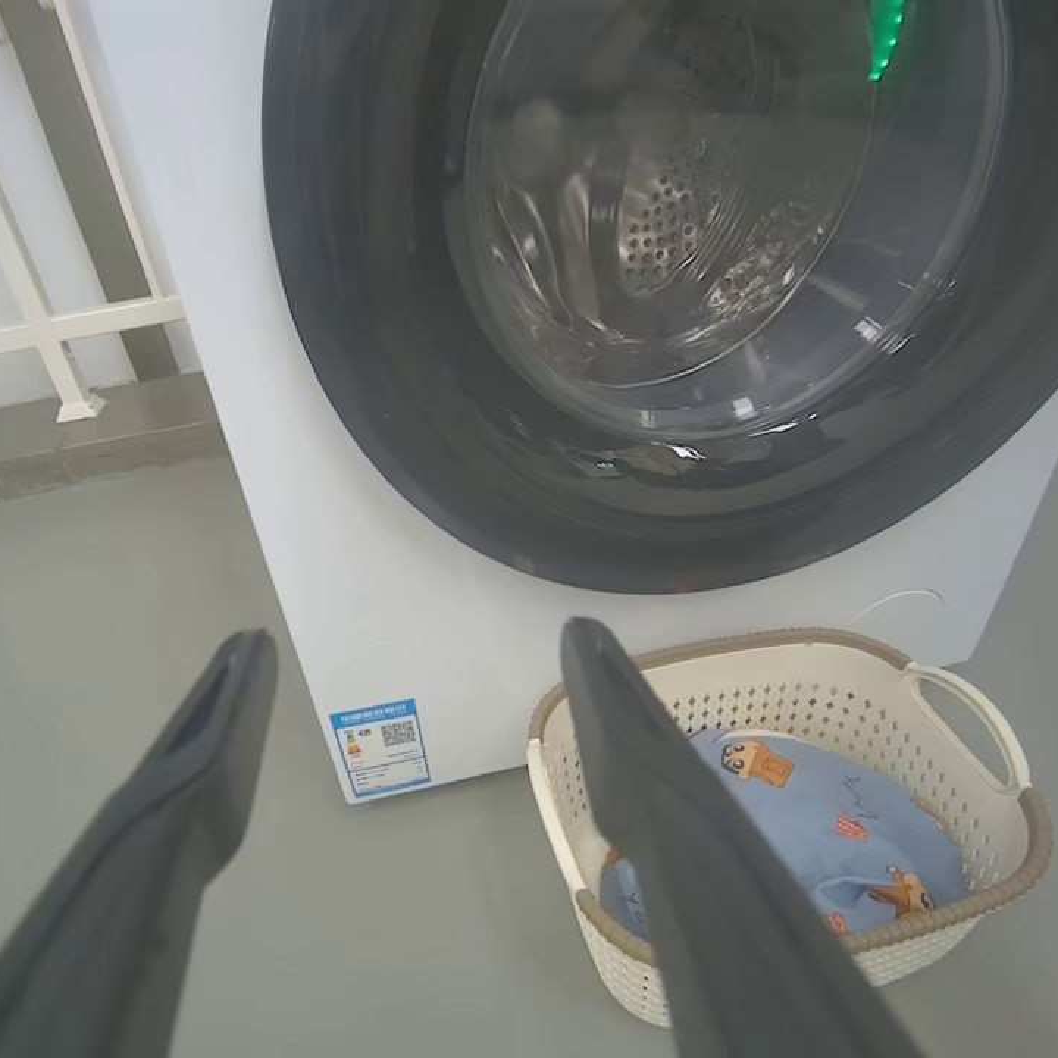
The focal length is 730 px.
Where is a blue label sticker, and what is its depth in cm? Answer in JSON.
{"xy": [376, 732], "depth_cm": 54.2}
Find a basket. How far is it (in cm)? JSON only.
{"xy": [814, 685], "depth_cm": 55.2}
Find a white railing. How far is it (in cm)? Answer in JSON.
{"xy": [44, 332], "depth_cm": 104.6}
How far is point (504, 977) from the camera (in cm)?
48.9
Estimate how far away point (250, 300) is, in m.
0.365
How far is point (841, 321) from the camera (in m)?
0.460
